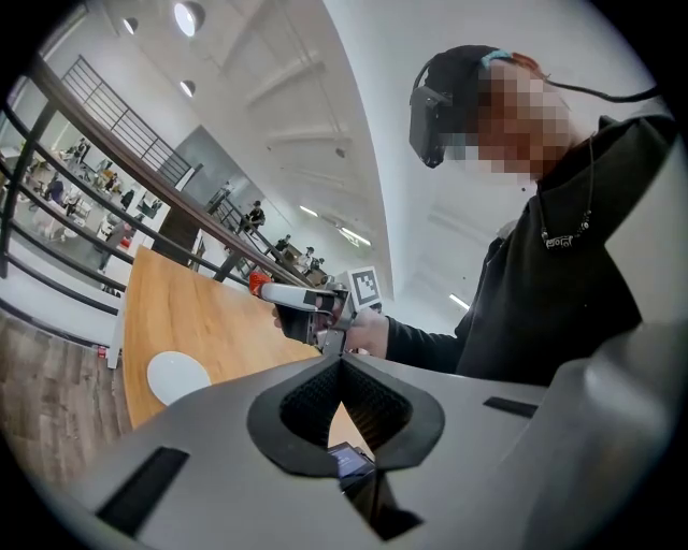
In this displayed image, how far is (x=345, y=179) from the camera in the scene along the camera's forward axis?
3205 mm

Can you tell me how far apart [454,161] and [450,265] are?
2.109 meters

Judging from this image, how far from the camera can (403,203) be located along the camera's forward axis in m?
1.676

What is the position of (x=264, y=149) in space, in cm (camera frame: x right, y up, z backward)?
(-236.3, 394.2, -397.6)

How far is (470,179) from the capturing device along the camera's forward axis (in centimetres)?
151.1

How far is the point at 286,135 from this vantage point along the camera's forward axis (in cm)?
309.0

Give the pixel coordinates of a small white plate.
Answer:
[178, 378]

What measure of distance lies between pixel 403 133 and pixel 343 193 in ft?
9.258

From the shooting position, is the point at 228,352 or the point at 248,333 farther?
the point at 248,333

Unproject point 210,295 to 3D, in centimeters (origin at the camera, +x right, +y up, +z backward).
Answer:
(-54.8, -7.6, -56.9)

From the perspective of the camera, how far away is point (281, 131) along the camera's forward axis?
10.020 feet

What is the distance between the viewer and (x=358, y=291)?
0.259 metres

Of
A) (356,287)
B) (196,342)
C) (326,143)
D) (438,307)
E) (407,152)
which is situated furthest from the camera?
(438,307)

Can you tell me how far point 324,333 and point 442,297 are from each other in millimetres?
4465

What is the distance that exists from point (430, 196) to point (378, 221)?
43.06 inches

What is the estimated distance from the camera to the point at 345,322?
0.798 feet

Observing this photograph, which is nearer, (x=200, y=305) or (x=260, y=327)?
(x=200, y=305)

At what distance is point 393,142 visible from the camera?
41.18 inches

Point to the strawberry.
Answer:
[256, 283]

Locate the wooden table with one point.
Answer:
(183, 322)
